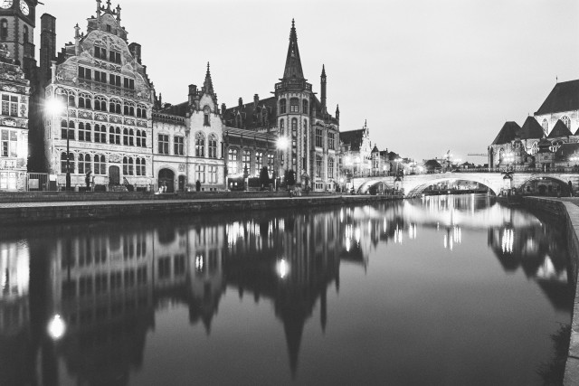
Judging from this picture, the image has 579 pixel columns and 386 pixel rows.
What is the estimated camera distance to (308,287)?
29.6 feet

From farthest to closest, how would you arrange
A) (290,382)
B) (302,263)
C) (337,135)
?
(337,135)
(302,263)
(290,382)

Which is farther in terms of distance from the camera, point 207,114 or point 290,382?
point 207,114

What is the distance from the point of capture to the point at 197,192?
36.9 meters

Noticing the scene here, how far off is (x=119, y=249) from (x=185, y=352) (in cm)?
958

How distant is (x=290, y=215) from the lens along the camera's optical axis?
31.2 m

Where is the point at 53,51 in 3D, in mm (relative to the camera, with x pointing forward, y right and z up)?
(35562, -24730, 14905)

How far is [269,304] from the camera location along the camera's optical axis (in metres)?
7.74

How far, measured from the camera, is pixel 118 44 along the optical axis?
37094mm

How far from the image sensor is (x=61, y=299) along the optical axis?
7.61 metres

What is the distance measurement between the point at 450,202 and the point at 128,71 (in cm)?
5697

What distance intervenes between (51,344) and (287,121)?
5718 centimetres

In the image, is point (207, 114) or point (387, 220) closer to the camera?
point (387, 220)

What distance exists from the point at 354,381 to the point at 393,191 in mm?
77680

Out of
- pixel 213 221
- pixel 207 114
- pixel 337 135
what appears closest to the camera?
pixel 213 221

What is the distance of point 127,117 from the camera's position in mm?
37969

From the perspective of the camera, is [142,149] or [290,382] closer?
[290,382]

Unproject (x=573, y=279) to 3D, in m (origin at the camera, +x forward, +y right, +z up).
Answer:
(9.78, 8.19, -2.51)

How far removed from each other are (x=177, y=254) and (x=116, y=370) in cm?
852

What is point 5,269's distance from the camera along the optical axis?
9938 millimetres

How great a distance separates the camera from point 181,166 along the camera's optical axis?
43.4m

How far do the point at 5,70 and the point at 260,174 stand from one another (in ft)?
99.4

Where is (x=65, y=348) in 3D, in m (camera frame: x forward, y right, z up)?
(5.24, -3.46, -2.41)
